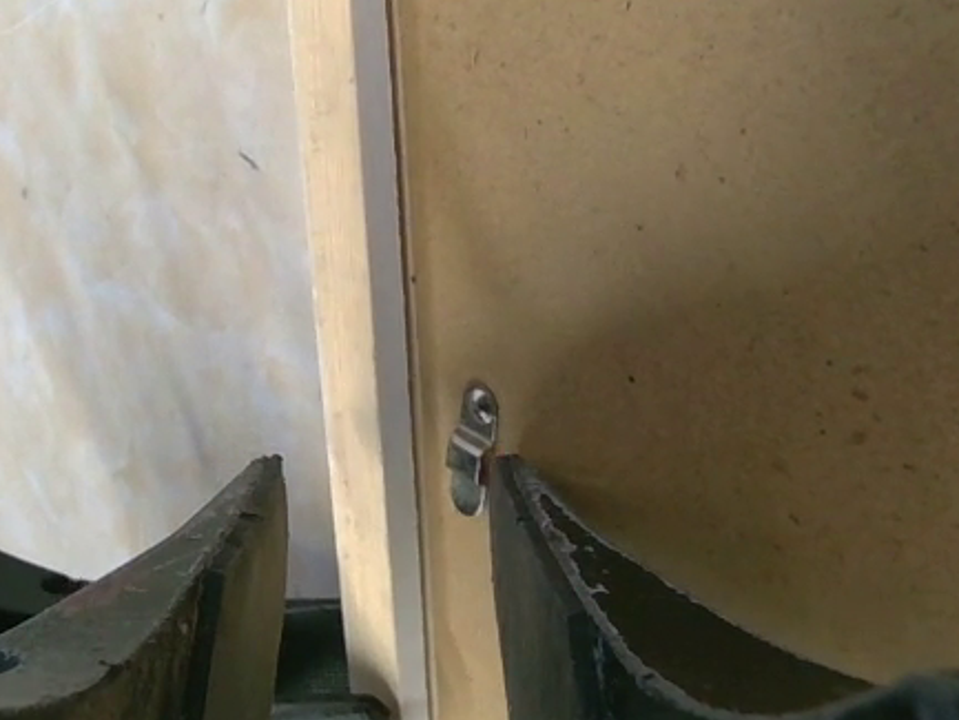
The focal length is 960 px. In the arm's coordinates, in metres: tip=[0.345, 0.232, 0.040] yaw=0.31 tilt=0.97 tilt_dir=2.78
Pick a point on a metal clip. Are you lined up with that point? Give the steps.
Metal clip: pixel (472, 448)
Spot straight below the gripper: (460, 451)
Offset right in the image ≈ 0.003 m
Offset up in the image ≈ 0.001 m
Image right, in the arm's axes = (cos(yaw), sin(yaw)) = (cos(0.31), sin(0.31)) = (0.952, 0.305)
Image up, in the arm's axes = (-sin(yaw), cos(yaw)) = (-0.305, 0.952)
Move = offset right × image right + offset up × image up = 0.003 × (0.952, 0.305) + 0.001 × (-0.305, 0.952) = (0.003, 0.002) m
New position = tip + move = (0.345, 0.232) + (0.003, 0.002) = (0.348, 0.234) m
Distance to move = √(0.003² + 0.002²) = 0.004 m
Lined up (within 0.02 m)? 0.004 < 0.02, so yes
